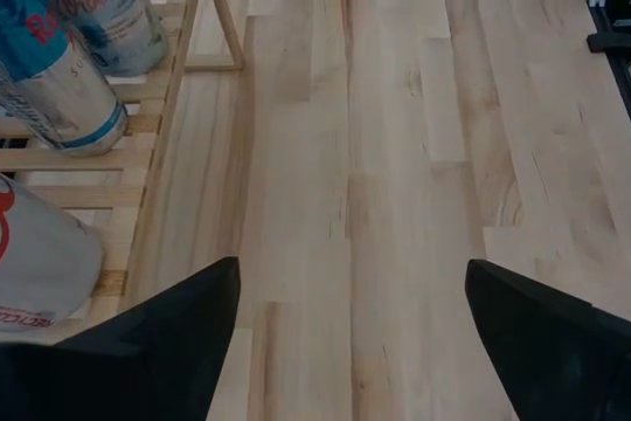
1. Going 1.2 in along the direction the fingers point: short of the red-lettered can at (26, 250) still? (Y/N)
Y
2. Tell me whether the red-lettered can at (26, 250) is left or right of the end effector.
left
